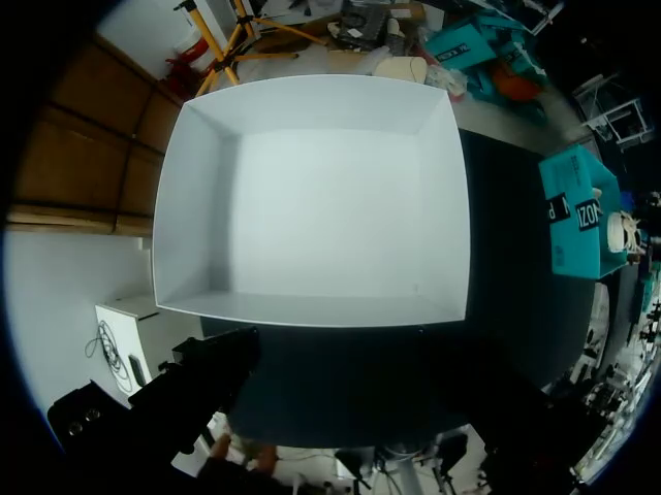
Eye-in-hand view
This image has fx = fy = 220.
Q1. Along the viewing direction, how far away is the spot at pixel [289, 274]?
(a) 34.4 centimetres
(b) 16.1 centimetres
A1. a

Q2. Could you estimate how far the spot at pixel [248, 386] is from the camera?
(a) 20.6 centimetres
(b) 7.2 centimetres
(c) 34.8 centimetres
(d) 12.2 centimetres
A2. c

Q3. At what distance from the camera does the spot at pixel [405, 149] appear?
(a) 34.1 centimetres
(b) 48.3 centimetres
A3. a

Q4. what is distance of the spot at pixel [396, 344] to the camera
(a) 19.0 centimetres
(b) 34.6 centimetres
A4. b

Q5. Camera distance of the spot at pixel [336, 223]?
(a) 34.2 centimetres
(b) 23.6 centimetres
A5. a

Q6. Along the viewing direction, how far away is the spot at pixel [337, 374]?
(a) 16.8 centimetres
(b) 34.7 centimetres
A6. b

